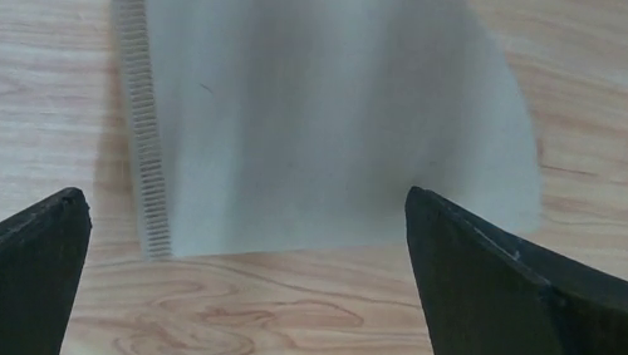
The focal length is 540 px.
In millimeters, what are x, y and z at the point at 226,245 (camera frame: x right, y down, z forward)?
(-28, 21, 169)

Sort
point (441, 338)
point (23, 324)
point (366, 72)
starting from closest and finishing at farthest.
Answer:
point (23, 324), point (441, 338), point (366, 72)

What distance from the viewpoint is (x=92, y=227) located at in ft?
0.525

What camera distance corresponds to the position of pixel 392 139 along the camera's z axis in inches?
6.40

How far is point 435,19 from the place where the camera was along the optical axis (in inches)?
5.95

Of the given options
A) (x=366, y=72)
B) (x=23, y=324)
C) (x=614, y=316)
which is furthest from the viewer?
(x=366, y=72)

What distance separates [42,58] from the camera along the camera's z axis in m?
0.138

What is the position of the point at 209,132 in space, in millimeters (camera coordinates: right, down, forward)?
(-30, -13, 153)

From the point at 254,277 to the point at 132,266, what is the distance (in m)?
0.039

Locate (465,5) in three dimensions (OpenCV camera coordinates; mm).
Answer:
(42, -48, 152)

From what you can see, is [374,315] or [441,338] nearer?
[441,338]

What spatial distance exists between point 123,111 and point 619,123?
14.8 cm

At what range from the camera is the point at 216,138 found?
0.507 ft

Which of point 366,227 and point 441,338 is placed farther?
point 366,227

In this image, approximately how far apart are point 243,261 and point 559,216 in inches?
4.02

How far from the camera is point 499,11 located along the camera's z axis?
0.505 ft

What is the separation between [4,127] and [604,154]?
180 millimetres

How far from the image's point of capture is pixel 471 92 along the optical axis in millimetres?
161

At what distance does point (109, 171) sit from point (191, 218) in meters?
0.029

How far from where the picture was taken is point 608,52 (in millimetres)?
164

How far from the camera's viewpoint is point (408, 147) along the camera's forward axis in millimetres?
164

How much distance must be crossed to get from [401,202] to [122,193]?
85mm

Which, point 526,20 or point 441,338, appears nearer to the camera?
point 441,338
